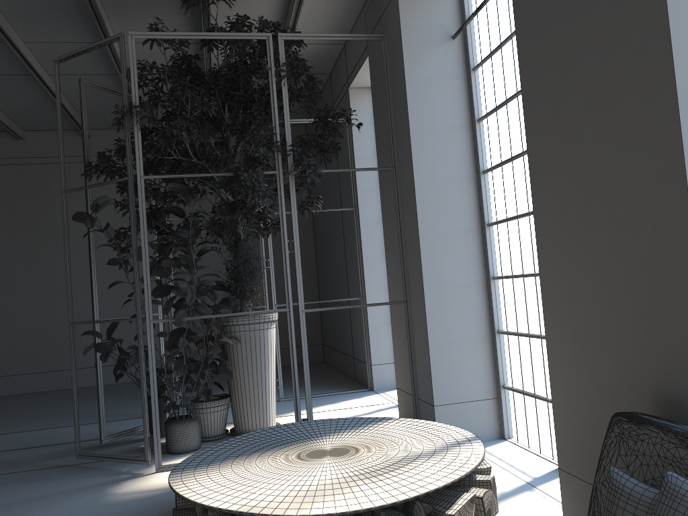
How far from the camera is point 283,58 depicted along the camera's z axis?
4914mm

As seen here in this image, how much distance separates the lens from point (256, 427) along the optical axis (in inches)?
213

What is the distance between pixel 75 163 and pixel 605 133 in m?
9.55

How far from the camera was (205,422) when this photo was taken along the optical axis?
5.33 metres

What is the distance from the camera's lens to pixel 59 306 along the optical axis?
986 cm

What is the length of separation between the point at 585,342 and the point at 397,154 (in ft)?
9.17

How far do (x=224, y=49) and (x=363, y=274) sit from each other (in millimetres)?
3177

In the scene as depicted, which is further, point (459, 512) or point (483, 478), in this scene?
point (483, 478)

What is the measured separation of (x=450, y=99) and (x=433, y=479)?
3.11 meters

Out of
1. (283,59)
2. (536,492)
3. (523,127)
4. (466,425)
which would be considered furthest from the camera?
(283,59)

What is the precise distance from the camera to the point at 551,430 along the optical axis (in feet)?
13.1

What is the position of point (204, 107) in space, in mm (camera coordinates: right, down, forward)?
(-1149, -1237, 4909)

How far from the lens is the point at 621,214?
232 cm

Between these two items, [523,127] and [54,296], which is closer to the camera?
[523,127]

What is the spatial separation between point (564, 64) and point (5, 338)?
9.80 metres

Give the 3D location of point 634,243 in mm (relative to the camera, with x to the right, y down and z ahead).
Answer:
(1100, -55, 2255)

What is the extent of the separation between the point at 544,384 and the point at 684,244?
224cm

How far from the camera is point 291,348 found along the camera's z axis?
15.6 feet

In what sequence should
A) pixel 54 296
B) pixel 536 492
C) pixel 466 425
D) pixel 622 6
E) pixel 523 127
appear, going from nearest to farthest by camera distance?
1. pixel 622 6
2. pixel 536 492
3. pixel 523 127
4. pixel 466 425
5. pixel 54 296

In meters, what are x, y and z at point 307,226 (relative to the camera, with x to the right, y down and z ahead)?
(-0.66, -0.58, 10.79)

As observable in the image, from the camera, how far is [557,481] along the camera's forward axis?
11.8 feet

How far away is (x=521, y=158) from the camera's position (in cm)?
416
